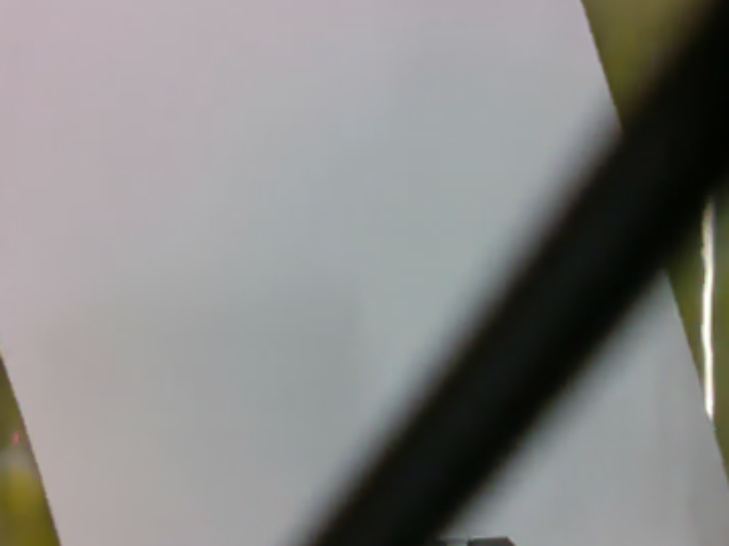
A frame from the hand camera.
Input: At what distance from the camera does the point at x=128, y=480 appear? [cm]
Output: Roughly 30.7 centimetres
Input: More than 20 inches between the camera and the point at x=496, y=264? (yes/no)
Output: No
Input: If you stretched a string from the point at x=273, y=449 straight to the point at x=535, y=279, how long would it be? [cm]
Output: Roughly 10.2 centimetres
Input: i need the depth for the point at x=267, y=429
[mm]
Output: Roughly 302 millimetres
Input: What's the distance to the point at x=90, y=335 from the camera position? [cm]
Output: Roughly 31.0 centimetres
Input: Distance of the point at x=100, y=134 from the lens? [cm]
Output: Roughly 31.1 centimetres
